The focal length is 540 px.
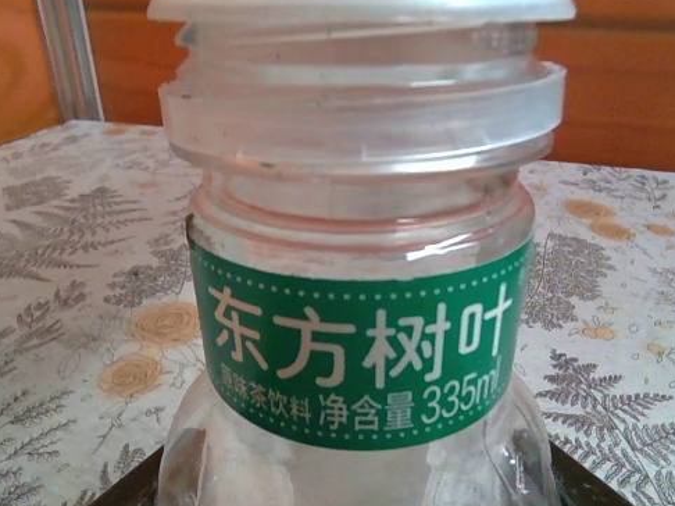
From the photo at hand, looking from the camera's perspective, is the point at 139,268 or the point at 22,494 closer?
the point at 22,494

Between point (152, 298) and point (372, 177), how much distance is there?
0.26m

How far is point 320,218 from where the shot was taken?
6.6 centimetres

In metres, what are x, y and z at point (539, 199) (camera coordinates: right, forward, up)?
(0.164, 0.439, 0.043)

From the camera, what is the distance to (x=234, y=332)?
7.0cm

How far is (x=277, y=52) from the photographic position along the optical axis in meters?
0.06

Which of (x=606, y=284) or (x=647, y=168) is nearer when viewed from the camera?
(x=606, y=284)

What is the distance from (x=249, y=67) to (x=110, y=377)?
212mm

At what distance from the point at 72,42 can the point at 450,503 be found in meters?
0.72

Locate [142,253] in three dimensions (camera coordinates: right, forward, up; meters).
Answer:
(-0.123, 0.344, 0.000)

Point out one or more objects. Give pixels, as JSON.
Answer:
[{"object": "small clear bottle", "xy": [354, 356]}]

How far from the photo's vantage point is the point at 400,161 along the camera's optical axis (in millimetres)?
63

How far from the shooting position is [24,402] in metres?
0.22

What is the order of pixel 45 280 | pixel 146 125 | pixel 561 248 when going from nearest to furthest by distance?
pixel 45 280 → pixel 561 248 → pixel 146 125

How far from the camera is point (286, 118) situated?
6.3 centimetres

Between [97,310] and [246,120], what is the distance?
255 mm

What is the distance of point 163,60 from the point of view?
2.098 feet

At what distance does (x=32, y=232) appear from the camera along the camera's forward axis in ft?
1.21
